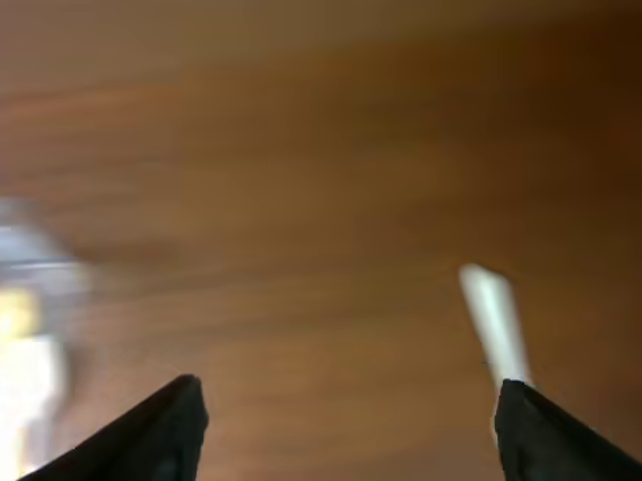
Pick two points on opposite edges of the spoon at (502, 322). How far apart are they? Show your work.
Physical size ≈ 3.7 cm
Edges: (476, 331), (518, 318)
Size in pixels = √((518 − 476)² + (331 − 318)²) = 44 px
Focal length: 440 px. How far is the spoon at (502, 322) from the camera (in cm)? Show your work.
Depth = focal length × physical size ÷ size in pixels = 440 × 3.7 ÷ 44 = 37.0 cm
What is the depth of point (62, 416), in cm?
32.2
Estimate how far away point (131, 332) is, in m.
0.346
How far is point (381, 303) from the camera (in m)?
0.356
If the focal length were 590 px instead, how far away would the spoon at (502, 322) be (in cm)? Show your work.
Depth = focal length × physical size ÷ size in pixels = 590 × 3.7 ÷ 44 = 49.6 cm
